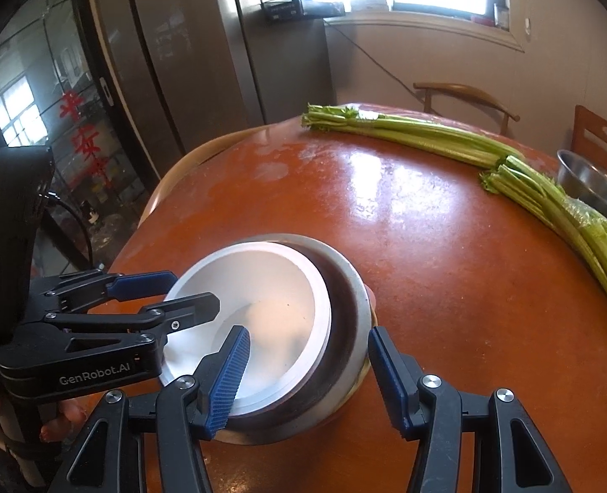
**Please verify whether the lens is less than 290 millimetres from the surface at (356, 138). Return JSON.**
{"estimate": false}

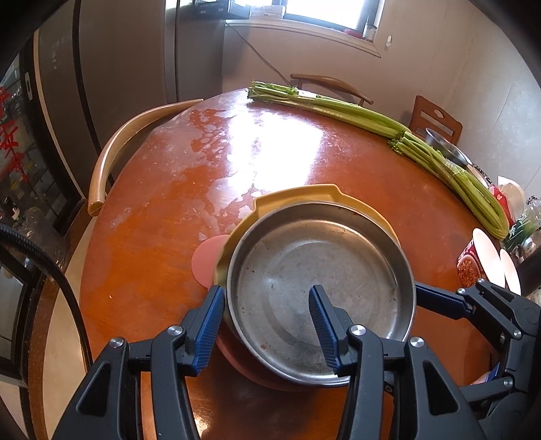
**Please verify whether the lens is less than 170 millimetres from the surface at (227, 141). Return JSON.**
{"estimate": false}

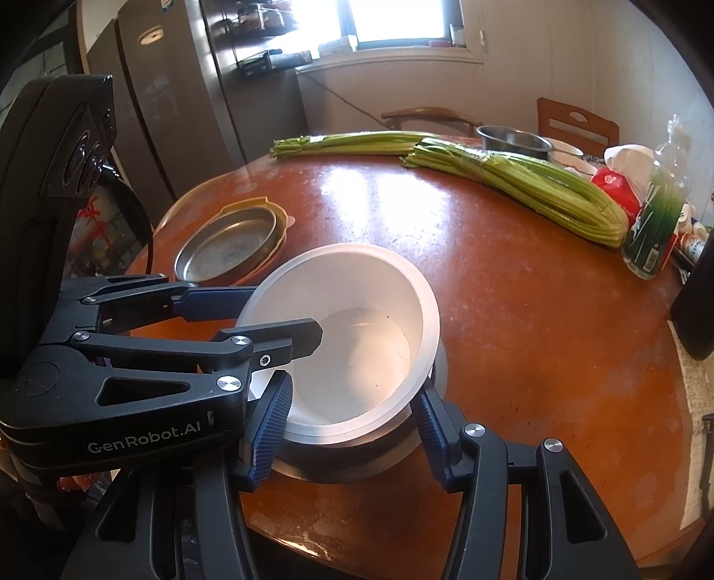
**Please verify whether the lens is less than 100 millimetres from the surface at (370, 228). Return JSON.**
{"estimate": false}

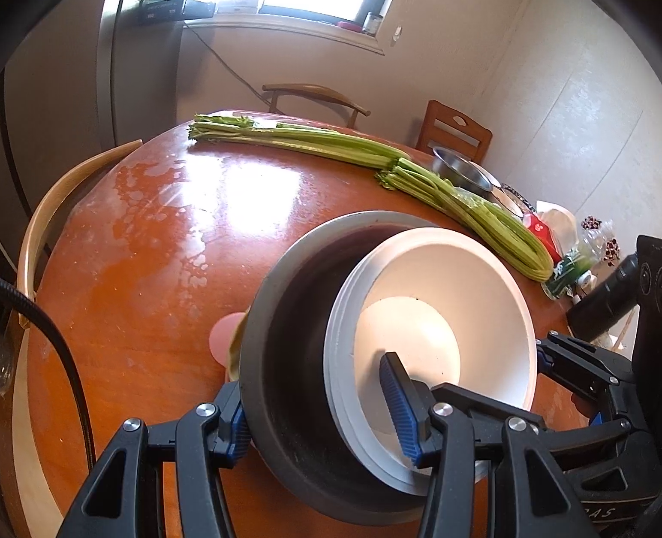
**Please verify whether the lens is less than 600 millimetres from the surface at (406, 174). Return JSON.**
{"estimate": true}

